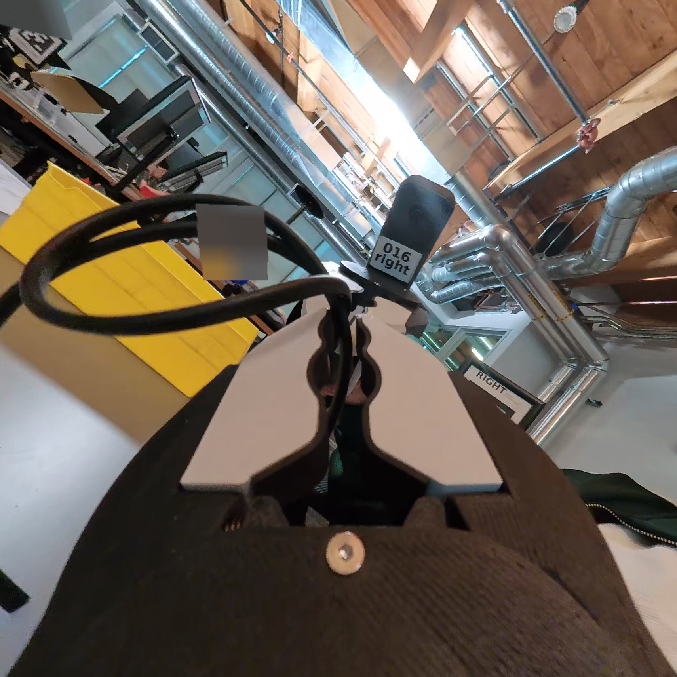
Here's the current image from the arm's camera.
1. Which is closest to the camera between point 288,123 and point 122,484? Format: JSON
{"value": "point 122,484"}
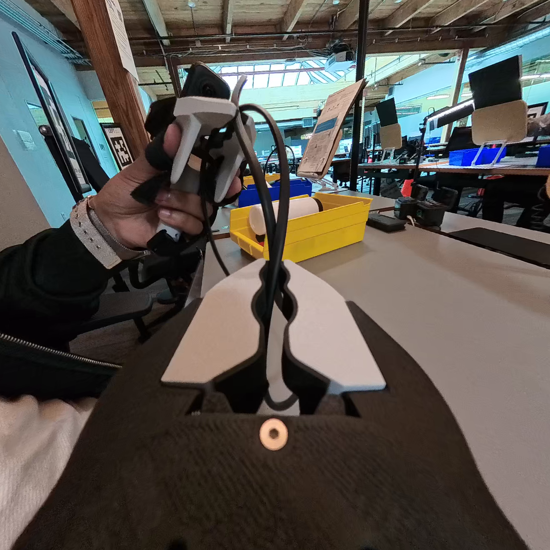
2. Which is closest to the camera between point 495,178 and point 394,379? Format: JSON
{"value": "point 394,379"}
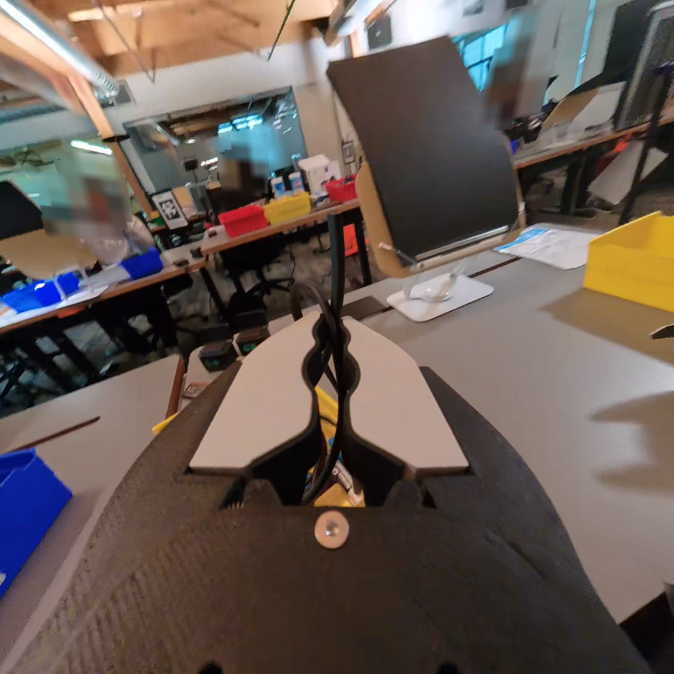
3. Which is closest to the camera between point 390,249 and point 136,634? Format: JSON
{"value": "point 136,634"}
